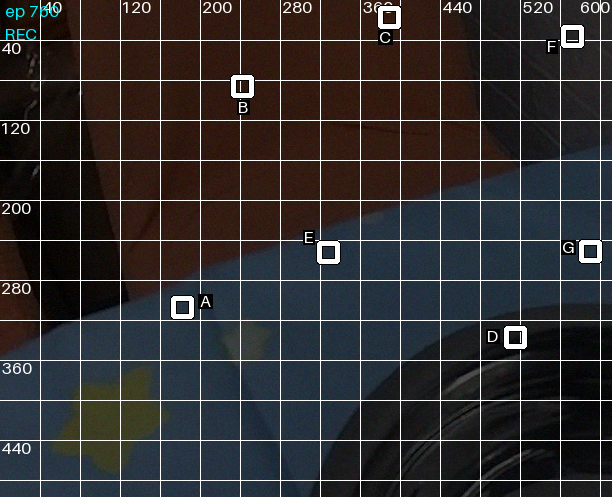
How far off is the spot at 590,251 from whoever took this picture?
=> 0.253 m
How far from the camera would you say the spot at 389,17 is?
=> 0.688 m
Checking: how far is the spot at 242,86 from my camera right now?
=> 0.671 m
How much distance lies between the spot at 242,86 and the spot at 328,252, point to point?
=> 0.446 m
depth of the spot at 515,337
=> 0.153 m
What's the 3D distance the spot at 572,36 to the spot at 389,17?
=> 0.217 m
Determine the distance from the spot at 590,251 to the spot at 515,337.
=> 0.118 m
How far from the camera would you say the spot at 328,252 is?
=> 0.261 m
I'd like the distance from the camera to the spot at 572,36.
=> 0.729 m
